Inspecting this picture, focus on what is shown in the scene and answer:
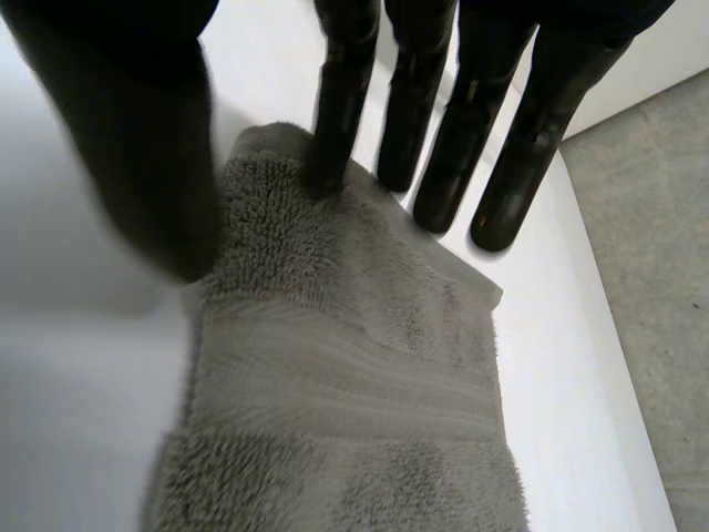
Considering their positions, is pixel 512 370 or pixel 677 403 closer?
pixel 512 370

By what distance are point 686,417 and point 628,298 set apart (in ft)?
0.557

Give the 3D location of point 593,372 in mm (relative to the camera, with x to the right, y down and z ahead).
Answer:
(264, 120, 471)

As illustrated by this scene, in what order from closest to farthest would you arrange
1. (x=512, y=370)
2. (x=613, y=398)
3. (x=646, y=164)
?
(x=512, y=370)
(x=613, y=398)
(x=646, y=164)

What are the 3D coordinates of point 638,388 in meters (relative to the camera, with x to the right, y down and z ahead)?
(0.389, 0.171, 0.584)

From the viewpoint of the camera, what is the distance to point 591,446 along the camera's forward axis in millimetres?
389

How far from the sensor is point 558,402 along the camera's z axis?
36.6 cm

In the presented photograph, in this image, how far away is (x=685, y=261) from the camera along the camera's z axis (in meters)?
0.603

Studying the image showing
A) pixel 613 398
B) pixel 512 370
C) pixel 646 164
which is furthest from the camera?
pixel 646 164

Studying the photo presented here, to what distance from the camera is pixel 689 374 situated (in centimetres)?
55.2

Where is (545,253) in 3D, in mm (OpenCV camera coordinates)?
(219, -10, 489)

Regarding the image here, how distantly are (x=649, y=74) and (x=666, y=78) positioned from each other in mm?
29

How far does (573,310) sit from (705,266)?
24.7cm

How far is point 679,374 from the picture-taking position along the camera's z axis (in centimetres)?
56.0

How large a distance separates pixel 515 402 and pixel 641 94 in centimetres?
65.7

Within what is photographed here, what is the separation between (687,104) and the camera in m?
0.679

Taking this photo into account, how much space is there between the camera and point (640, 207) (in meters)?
0.671

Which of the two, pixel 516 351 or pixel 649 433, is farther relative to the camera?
pixel 649 433

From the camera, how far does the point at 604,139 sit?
755mm

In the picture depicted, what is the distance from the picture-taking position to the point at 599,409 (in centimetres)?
44.3

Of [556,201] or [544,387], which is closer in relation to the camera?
[544,387]

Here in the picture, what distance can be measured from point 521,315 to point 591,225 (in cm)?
44.2

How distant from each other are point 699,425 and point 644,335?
124mm
